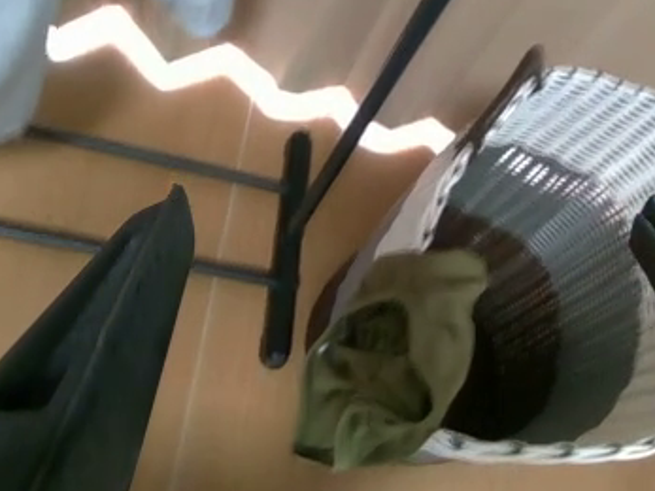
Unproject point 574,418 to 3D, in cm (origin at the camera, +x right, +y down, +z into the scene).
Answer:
(28.2, 19.6, 67.1)

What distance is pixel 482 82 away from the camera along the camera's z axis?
978 millimetres

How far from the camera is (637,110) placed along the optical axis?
2.210ft

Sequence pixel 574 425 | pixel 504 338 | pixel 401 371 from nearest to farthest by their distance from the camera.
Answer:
pixel 401 371 → pixel 574 425 → pixel 504 338

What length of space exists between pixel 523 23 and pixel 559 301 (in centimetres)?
41.0

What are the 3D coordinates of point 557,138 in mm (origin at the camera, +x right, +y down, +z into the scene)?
(282, -130, 723)

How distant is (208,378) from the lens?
801 millimetres

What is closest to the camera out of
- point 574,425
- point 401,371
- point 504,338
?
point 401,371

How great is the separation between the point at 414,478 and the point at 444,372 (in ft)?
1.535

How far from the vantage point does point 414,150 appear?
105.4cm

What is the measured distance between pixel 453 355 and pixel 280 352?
1.330ft

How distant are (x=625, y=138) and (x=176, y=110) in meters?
0.626

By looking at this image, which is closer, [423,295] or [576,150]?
[423,295]

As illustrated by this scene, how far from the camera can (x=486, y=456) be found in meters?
0.439

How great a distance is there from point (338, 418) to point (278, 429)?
0.358 m

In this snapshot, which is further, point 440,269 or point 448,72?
point 448,72

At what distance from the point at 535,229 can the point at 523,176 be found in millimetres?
92

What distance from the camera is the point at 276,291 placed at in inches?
33.34

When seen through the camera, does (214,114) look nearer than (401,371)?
No

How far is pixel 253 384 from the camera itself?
80.9cm

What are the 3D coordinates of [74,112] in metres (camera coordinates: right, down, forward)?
(-0.346, -0.183, 0.865)

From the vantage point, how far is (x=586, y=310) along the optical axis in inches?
30.46

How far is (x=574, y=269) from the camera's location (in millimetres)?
801
